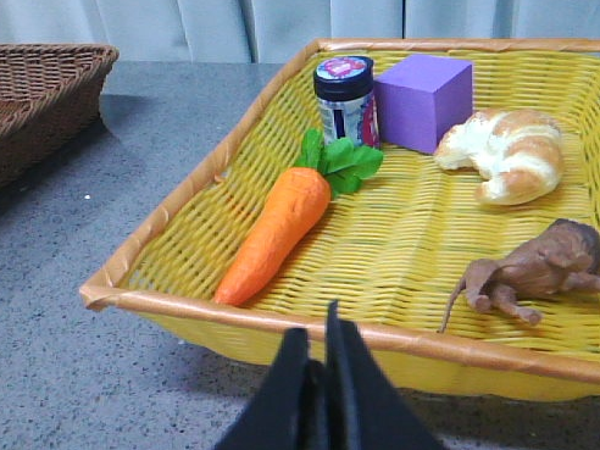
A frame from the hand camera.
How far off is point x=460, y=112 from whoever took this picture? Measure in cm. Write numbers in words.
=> Fifty centimetres.
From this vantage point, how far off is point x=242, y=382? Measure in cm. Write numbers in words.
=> Thirty-three centimetres.
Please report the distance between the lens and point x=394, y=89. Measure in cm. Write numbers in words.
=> Forty-nine centimetres.
